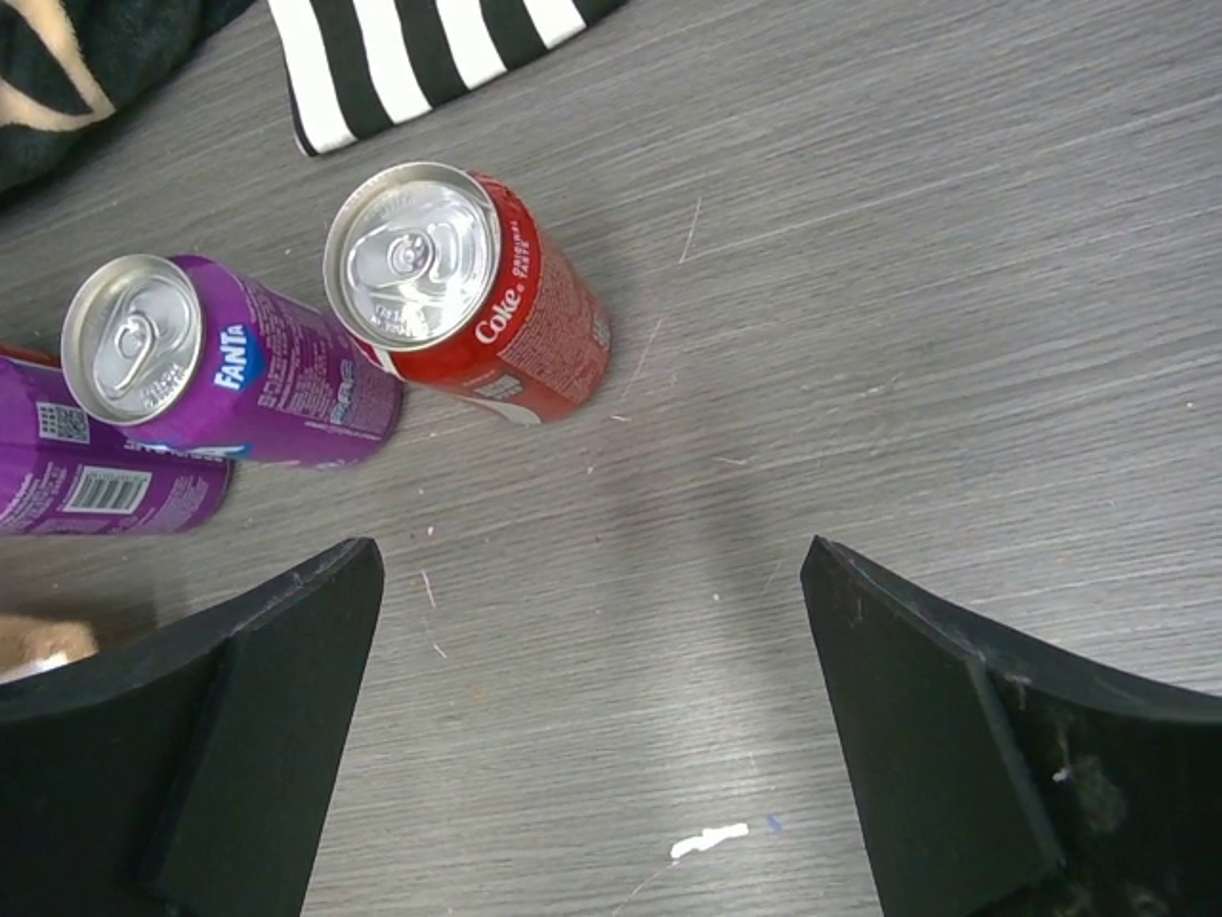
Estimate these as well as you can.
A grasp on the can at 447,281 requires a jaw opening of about 6 cm.
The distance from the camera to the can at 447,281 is 20 cm.
